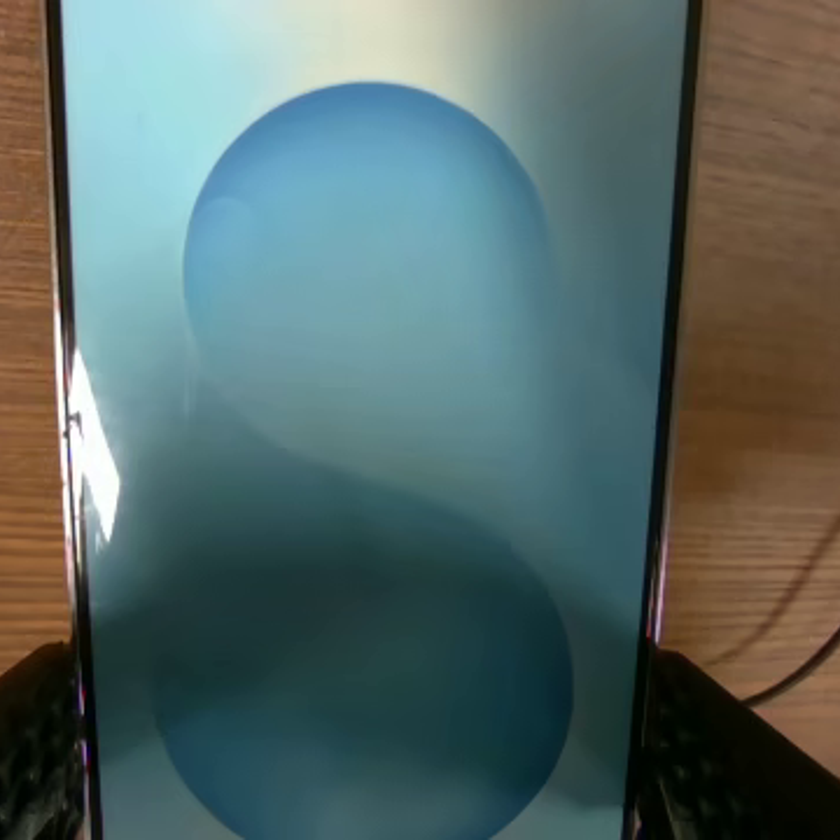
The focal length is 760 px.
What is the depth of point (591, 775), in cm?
9.1
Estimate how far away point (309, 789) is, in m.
0.088
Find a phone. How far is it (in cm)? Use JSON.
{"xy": [374, 176], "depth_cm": 7.8}
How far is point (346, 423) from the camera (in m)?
0.082
